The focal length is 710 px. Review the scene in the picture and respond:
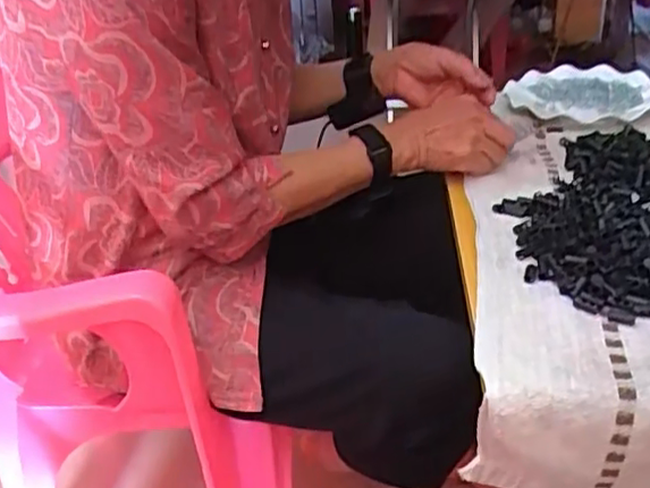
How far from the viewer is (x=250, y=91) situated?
69.9cm

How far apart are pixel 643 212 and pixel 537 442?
0.289 metres

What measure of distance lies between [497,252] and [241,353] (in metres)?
0.254

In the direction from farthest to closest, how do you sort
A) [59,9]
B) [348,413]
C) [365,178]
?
[365,178] → [348,413] → [59,9]

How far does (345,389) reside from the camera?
0.649 meters

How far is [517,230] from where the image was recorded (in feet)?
2.176

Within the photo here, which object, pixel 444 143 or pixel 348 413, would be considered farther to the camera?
pixel 444 143

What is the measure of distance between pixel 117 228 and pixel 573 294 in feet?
1.371

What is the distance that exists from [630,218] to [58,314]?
0.525m

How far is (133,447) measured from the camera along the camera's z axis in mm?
1002

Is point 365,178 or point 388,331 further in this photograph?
point 365,178

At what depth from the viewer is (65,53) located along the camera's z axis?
606 mm

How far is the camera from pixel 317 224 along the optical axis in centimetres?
77.2

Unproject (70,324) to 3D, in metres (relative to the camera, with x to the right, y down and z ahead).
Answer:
(-0.234, 0.074, 0.632)

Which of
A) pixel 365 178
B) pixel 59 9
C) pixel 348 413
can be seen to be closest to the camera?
pixel 59 9

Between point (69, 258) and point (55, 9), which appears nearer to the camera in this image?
point (55, 9)

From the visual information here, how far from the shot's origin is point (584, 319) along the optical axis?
554mm

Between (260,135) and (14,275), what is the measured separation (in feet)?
1.295

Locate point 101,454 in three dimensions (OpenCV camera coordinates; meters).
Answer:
(-0.333, 0.314, 1.027)

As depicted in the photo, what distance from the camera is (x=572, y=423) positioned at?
1.607ft

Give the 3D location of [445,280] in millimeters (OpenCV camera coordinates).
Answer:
(145, 45, 870)

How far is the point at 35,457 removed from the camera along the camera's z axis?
819 mm

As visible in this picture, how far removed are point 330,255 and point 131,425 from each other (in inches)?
11.54
